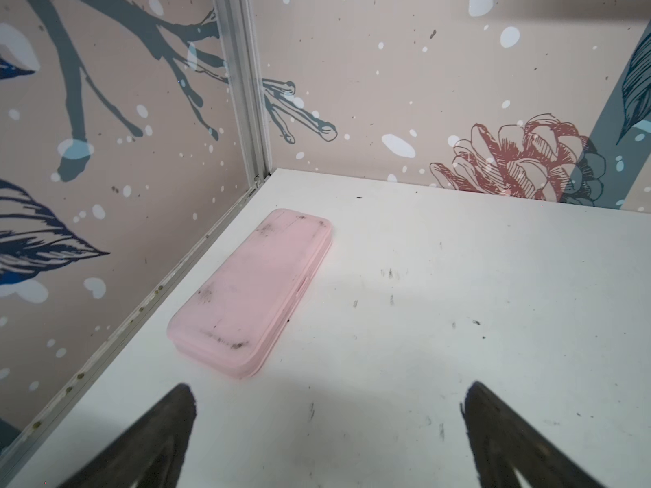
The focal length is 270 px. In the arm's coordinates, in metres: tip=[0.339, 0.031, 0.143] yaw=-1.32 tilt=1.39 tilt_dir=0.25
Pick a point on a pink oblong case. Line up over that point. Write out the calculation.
Pink oblong case: at (226, 327)
Spot straight below the gripper: below the image
Gap right in the image ≈ -0.086 m
Gap up in the image ≈ 0.101 m
Image right, in the arm's axes = (cos(yaw), sin(yaw)) = (cos(-1.32), sin(-1.32)) = (0.248, -0.969)
Image up, in the arm's axes = (-sin(yaw), cos(yaw)) = (0.969, 0.248)
Move = gap right × image right + gap up × image up = -0.086 × (0.248, -0.969) + 0.101 × (0.969, 0.248) = (0.077, 0.108) m
Target = tip + move = (0.339, 0.031) + (0.077, 0.108) = (0.416, 0.139) m
Distance to move = √(0.077² + 0.108²) = 0.133 m
Lined up already (within 0.02 m)? 0.133 ≥ 0.02, so no
